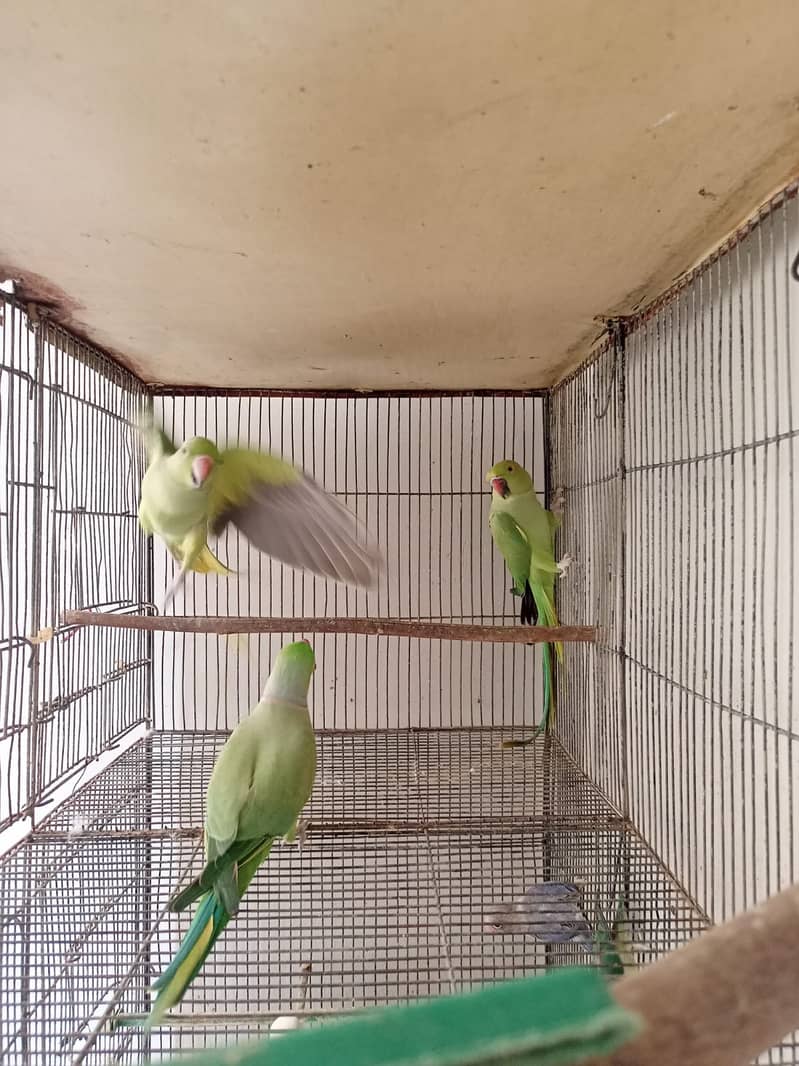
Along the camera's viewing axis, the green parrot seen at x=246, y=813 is 0.76 meters out.
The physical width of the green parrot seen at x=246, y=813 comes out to 0.08 meters.
